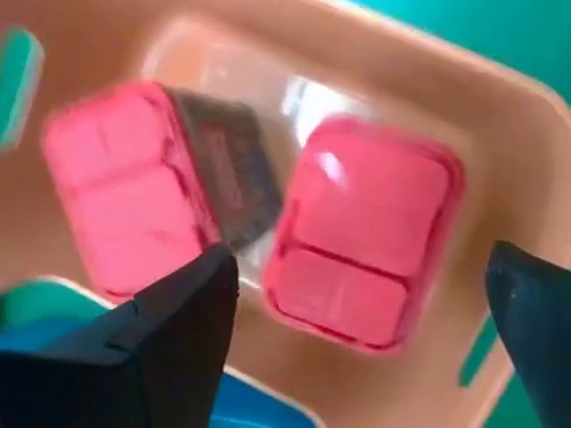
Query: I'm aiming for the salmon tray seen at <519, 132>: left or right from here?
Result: right
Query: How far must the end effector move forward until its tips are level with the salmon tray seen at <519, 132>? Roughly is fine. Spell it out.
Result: forty-nine millimetres
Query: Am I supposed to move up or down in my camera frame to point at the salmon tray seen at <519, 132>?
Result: up
